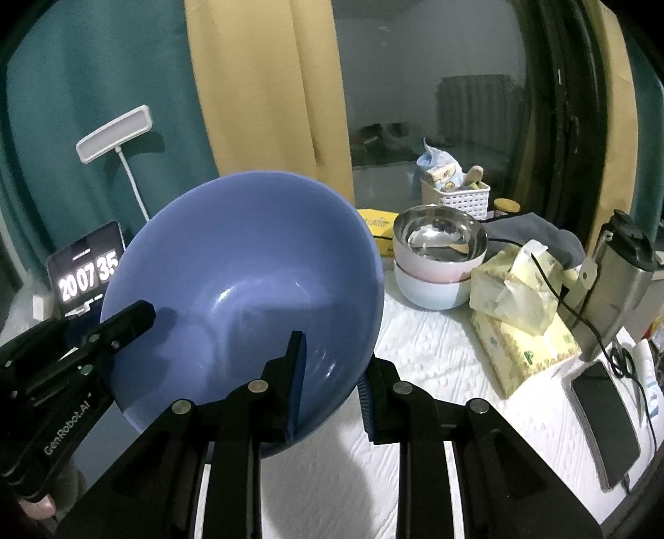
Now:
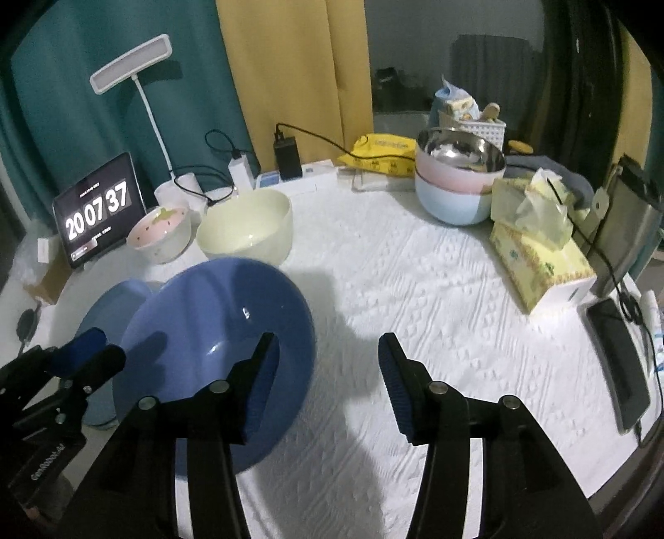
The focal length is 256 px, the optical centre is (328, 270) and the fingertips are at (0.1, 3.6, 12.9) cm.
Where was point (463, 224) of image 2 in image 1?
[444, 309]
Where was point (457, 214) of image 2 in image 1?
[437, 302]
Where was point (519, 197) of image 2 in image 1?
[498, 286]
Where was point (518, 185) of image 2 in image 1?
[498, 274]
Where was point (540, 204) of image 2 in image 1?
[521, 292]
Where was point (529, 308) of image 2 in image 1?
[507, 394]
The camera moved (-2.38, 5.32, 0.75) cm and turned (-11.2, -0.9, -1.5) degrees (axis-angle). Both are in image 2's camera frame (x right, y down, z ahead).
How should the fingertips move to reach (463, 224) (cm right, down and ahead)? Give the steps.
Same point in image 1: (444, 309)
Lens distortion: too large to triangulate
Estimated depth ≈ 28.6 cm
Right of the camera ≈ 17.0 cm
Down from the camera ≈ -5.8 cm
Offset = (right, down, depth) − fingertips = (17.0, -5.8, 28.6) − (0.1, 3.6, 12.9) = (16.9, -9.4, 15.7) cm
Between the fingers? no
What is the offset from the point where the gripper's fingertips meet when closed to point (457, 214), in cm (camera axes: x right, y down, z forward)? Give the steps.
Same point in image 1: (437, 302)
Lens distortion: too large to triangulate
Estimated depth ≈ 27.4 cm
Right of the camera ≈ 15.4 cm
Down from the camera ≈ -6.7 cm
Offset = (right, down, depth) − fingertips = (15.4, -6.7, 27.4) − (0.1, 3.6, 12.9) = (15.3, -10.3, 14.5) cm
Between the fingers? no
